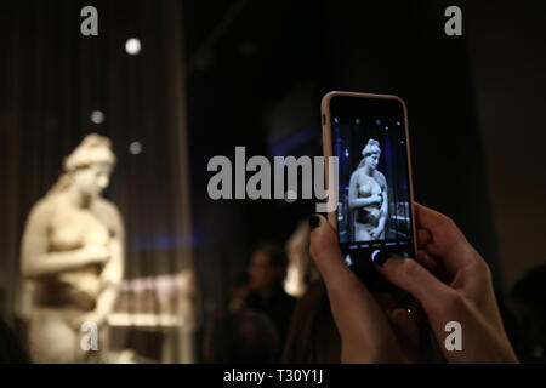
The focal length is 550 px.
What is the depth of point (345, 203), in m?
0.373
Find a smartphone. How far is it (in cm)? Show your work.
Pixel: (369, 181)
Edge pixels: (362, 93), (381, 290)
Apparent size = √((381 - 362)² + (290 - 93)²) = 198 px
Actual size ≈ 14.0 cm
Depth = focal length × actual size / apparent size = 550 × 14.0 / 198 = 38.9 cm
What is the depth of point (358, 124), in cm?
39.7
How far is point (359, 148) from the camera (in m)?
0.388
